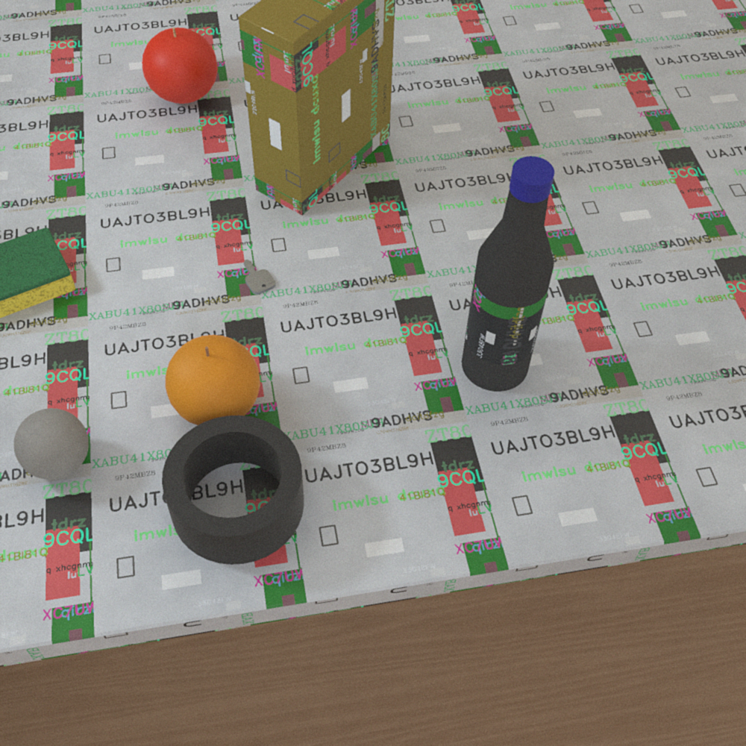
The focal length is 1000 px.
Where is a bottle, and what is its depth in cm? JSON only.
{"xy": [511, 283], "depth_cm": 76.5}
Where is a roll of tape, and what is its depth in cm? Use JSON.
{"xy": [221, 451], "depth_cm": 81.1}
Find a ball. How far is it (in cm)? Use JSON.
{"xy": [51, 444], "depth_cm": 77.7}
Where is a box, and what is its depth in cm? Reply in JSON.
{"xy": [315, 92], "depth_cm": 90.3}
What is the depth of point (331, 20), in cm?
86.6
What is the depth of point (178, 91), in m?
1.055
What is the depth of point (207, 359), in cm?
80.3
